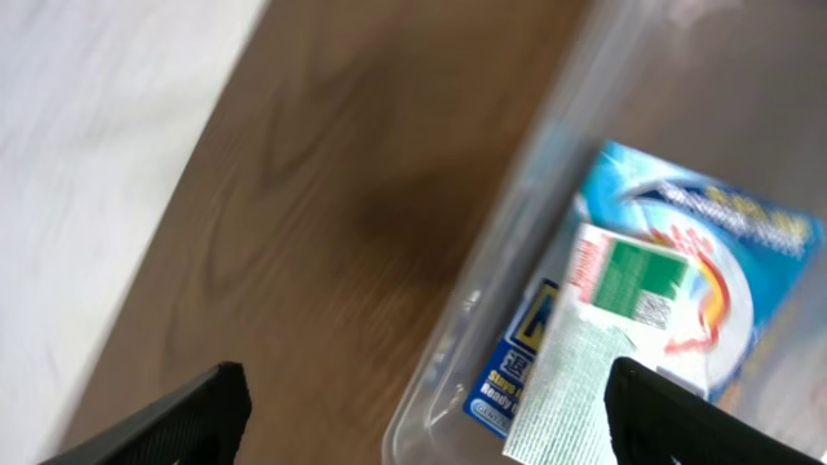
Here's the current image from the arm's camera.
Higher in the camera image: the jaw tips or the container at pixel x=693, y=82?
the container at pixel x=693, y=82

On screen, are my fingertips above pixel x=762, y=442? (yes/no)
yes

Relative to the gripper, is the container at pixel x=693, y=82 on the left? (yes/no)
no

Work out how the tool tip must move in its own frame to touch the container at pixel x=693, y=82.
6.4 inches to the right; 1.8 inches up; 7.4 inches forward

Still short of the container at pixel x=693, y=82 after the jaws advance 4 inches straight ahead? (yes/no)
yes

